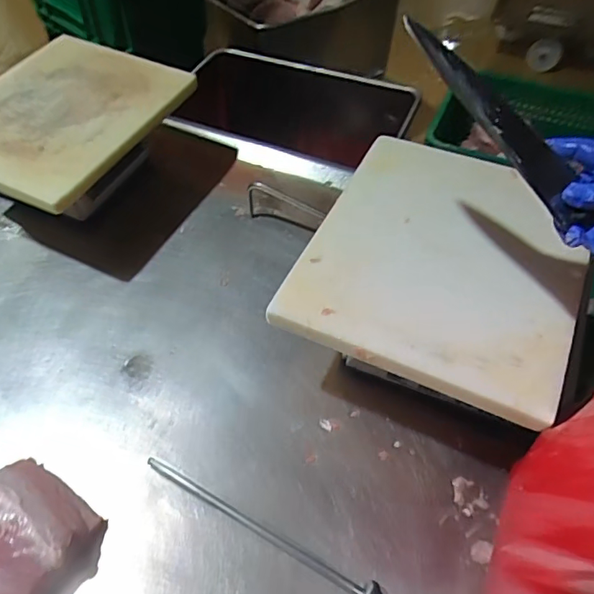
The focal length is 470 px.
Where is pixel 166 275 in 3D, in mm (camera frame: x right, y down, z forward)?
(-223, -34, 789)

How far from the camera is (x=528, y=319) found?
0.550 m

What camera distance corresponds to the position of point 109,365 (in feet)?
2.202

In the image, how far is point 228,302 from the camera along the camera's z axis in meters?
0.766

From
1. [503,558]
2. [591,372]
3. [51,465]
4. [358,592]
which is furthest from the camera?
[591,372]

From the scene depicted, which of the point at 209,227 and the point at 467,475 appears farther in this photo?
the point at 209,227

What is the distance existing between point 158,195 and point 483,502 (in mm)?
835

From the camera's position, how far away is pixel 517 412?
483 mm

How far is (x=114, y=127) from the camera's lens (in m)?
0.757

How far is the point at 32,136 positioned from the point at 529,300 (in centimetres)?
73.8

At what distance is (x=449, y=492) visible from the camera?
60.3cm

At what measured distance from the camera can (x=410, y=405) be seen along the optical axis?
67.4 centimetres

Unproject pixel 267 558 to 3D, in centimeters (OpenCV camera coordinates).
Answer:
(-3.5, 30.7, 53.0)

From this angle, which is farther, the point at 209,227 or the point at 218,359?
the point at 209,227

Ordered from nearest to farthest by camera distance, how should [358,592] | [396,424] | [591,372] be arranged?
[358,592] < [396,424] < [591,372]

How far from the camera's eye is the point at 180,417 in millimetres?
626

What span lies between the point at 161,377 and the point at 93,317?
0.527 feet

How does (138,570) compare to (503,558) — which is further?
(138,570)

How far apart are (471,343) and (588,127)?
121.1cm

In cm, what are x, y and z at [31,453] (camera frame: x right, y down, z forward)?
(-35.4, 20.9, 58.0)

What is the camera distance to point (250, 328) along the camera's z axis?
739 millimetres

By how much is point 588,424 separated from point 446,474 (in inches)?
11.45

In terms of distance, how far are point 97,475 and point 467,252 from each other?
1.761 ft
